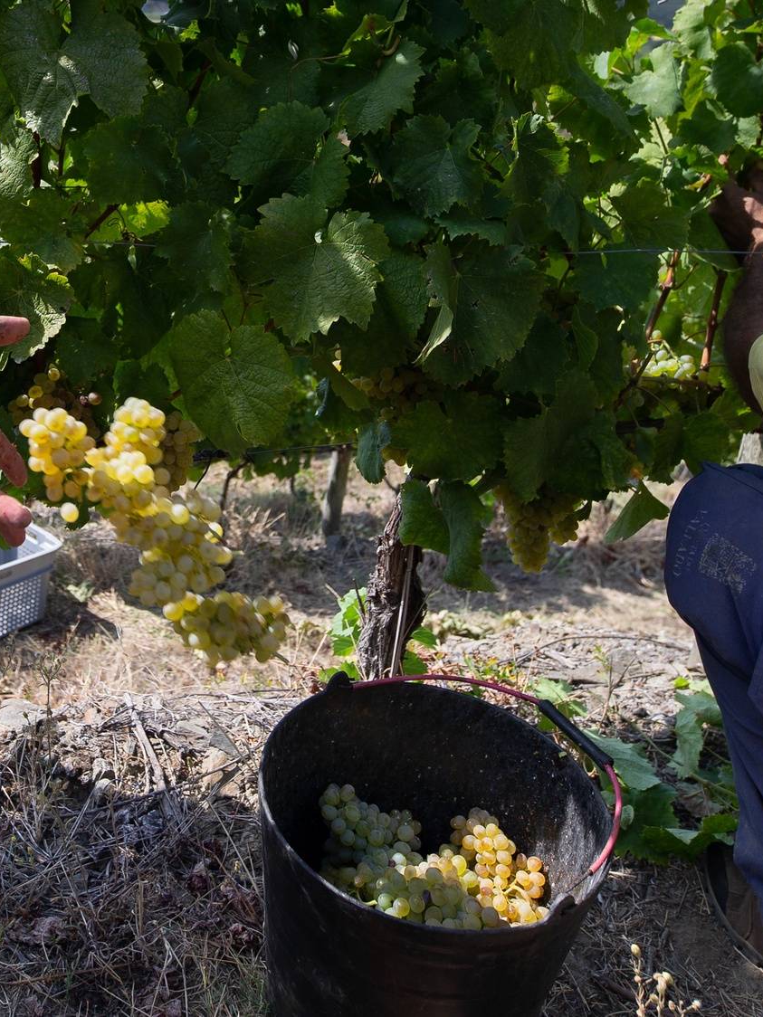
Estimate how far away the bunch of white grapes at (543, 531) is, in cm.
241.2
